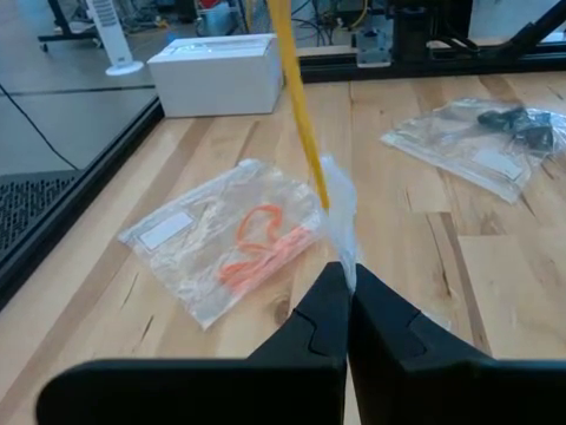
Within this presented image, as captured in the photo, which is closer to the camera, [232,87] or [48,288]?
[48,288]

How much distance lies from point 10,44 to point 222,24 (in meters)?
2.29

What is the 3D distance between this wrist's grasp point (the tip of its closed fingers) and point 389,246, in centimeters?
21.1

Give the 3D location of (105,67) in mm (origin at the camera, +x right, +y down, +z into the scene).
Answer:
(-1468, -1201, 3293)

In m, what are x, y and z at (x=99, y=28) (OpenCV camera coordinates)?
(-1.341, -1.348, 2.913)

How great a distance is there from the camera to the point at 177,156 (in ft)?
1.54

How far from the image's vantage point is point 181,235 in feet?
1.16

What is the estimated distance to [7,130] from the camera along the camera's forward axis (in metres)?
2.53

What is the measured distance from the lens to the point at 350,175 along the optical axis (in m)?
0.39

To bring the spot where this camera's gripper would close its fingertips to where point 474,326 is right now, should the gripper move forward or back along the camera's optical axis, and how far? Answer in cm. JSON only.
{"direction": "forward", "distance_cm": 13.3}

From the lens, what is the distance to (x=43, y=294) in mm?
322

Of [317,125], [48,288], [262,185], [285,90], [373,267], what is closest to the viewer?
[373,267]

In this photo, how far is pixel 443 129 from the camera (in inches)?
16.82

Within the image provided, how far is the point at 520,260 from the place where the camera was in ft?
0.90

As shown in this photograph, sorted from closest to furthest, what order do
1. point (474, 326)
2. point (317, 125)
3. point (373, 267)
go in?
point (474, 326), point (373, 267), point (317, 125)

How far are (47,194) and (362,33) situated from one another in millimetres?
645

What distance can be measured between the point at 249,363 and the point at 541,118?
0.46m

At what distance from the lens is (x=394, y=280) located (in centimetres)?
28.0

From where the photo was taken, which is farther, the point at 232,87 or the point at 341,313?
the point at 232,87

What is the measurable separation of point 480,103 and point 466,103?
1.7cm

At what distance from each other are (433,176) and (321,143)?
138 mm

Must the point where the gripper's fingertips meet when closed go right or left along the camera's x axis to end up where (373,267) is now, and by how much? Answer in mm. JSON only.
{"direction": "right", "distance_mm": 52}

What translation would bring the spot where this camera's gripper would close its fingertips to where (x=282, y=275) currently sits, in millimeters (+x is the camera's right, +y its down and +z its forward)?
(-19, 30, 194)

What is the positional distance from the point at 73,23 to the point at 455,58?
13.632 ft

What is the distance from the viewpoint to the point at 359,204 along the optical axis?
1.160ft

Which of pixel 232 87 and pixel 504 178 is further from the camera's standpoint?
pixel 232 87

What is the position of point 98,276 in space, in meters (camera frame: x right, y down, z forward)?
(-0.152, 0.053, 0.328)
